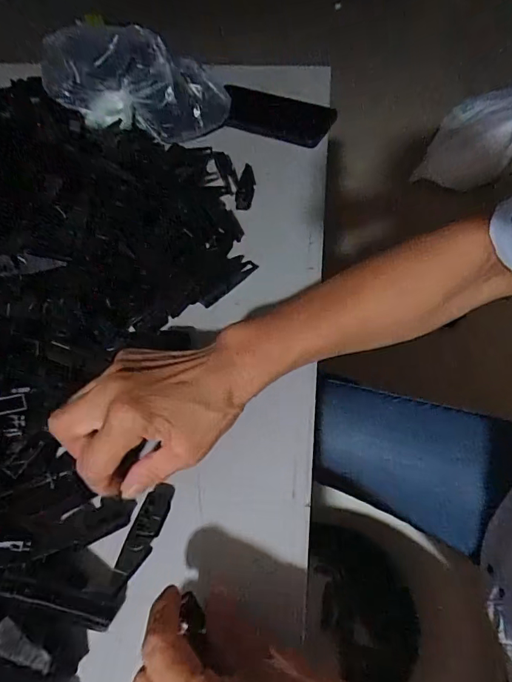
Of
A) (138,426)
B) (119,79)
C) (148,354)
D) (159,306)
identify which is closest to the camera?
(138,426)

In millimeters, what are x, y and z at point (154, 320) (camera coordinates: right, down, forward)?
(-88, -18, 393)

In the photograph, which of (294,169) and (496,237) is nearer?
(496,237)

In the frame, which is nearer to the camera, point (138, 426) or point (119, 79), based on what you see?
point (138, 426)

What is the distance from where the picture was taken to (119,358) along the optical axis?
0.960 ft

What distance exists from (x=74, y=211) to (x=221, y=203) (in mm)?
157

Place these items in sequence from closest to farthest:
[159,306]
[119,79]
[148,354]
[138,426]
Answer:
[138,426]
[148,354]
[159,306]
[119,79]

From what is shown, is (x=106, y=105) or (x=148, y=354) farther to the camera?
(x=106, y=105)

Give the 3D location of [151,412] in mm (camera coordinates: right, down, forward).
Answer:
(-60, 41, 259)

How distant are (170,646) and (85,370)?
0.206 meters

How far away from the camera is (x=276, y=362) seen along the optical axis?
29.8 cm

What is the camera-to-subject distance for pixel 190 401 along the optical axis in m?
0.272

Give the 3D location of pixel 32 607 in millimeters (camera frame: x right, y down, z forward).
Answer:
(-126, 150, 254)

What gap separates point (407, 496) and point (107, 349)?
301 millimetres

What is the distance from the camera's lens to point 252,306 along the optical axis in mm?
410

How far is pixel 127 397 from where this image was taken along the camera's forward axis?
25.9cm

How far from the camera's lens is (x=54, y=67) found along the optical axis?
0.476 metres

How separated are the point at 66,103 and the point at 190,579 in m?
0.501

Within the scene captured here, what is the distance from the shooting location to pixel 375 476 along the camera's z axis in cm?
42.3

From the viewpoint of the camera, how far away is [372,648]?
0.639 metres

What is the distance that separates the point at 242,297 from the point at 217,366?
141 millimetres

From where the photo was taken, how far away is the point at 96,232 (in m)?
0.387

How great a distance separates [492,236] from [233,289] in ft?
0.703
